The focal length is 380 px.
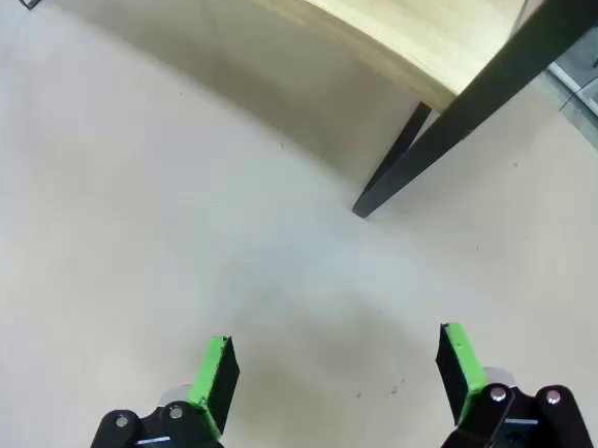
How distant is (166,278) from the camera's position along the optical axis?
0.26 metres

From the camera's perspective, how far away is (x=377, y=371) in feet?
0.82

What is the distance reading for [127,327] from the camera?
250 mm

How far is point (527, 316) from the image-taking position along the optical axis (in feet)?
0.85

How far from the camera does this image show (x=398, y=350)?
253 mm

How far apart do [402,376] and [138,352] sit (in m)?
0.19

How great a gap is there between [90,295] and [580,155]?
1.496 ft

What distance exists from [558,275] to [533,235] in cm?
4.3

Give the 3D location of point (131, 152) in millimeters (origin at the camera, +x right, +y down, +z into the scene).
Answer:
(-130, -57, 272)

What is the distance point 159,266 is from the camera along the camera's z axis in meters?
0.26

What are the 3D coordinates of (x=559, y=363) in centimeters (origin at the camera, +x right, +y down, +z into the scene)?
(22.4, 11.7, 25.2)

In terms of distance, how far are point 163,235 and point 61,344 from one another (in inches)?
4.88

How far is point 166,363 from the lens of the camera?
0.812ft

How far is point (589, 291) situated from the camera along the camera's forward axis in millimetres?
264

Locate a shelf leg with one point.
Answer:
(448,132)
